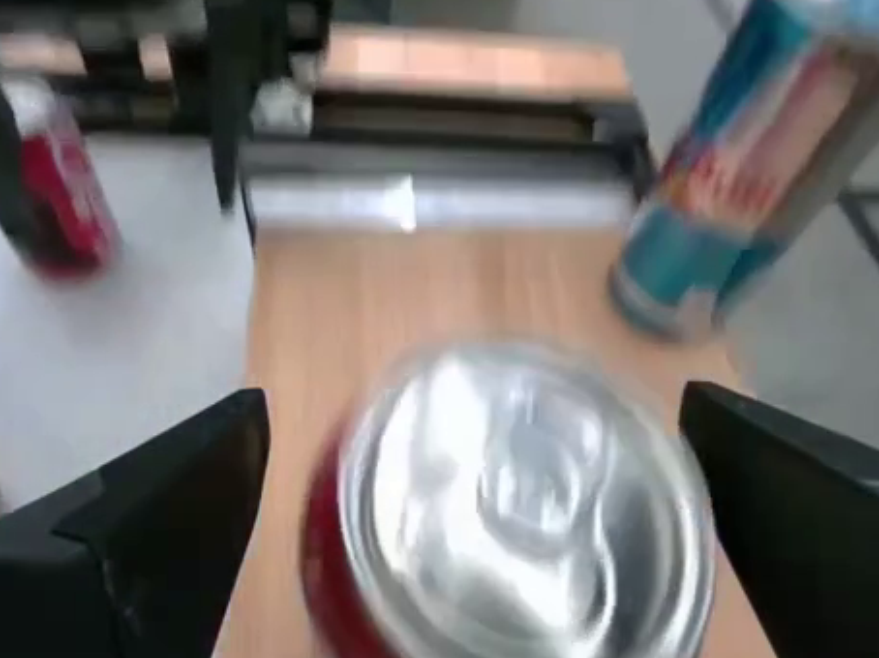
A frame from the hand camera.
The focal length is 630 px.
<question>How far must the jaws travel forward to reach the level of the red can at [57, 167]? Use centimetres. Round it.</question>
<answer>27 cm</answer>
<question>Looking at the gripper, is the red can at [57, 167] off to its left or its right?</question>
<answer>left</answer>
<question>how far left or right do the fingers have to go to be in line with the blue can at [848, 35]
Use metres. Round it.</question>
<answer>right: 0.10 m</answer>
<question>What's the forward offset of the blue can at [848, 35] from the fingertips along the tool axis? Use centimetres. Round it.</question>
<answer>8 cm</answer>
